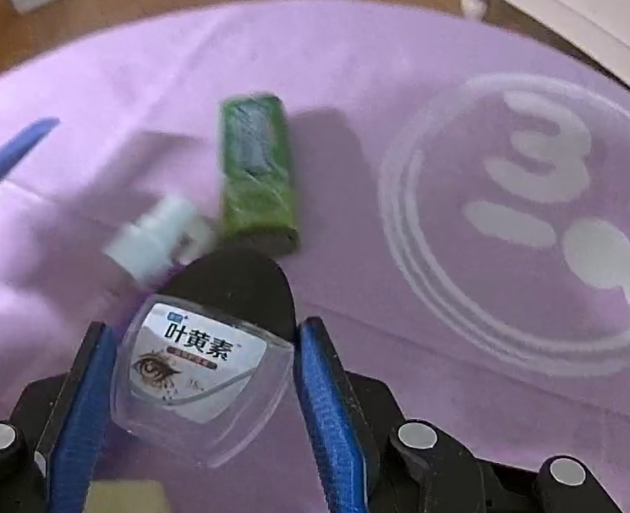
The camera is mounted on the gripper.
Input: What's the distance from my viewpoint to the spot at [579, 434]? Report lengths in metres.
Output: Roughly 0.154m from the viewpoint.
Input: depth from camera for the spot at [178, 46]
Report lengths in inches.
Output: Looks like 11.4in.
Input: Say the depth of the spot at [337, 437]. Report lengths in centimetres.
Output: 8.7cm from the camera.
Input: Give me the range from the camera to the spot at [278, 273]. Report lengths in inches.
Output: The spot at [278, 273] sits about 5.1in away.
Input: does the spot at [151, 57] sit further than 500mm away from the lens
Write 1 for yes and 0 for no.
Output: 0
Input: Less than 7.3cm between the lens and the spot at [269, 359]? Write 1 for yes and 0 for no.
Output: 0
